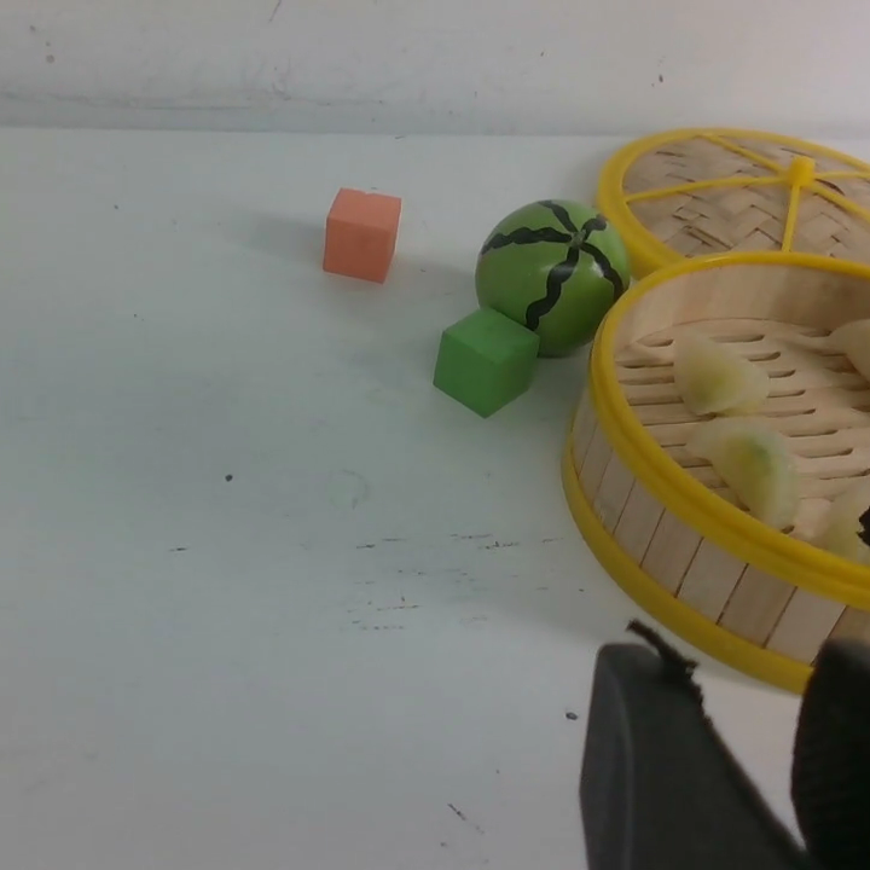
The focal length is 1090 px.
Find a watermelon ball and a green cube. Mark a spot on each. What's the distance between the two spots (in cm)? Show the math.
Watermelon ball: at (552, 276), depth ≈ 52.2 cm
Green cube: at (487, 361), depth ≈ 51.0 cm
Difference in the image plane ≈ 5.3 cm
Depth difference = 52.2 − 51.0 = 1.2 cm
Total distance = √(difference in the image plane² + depth difference²) = √(5.3² + 1.2²) = 5.4 cm
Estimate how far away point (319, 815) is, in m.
0.363
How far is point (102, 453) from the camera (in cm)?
48.7
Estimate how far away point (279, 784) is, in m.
0.371
